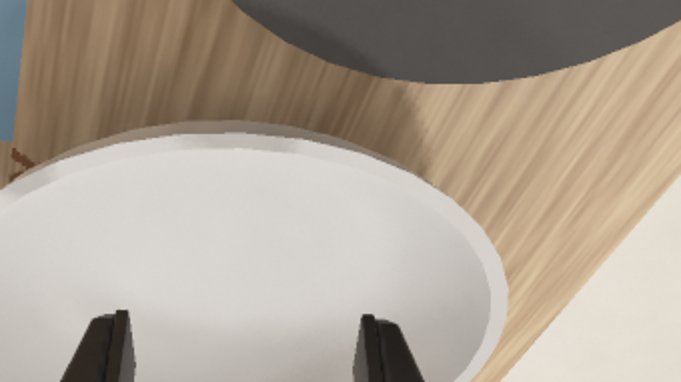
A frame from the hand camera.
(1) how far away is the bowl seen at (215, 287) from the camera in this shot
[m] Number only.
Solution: 0.174
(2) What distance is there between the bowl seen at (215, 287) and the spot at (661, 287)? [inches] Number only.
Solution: 64.7
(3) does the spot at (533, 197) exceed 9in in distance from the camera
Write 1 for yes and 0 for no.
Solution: 0
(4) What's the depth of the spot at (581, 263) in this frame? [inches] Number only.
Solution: 7.4
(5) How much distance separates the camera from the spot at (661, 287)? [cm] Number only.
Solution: 168.7
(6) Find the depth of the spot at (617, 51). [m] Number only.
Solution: 0.145
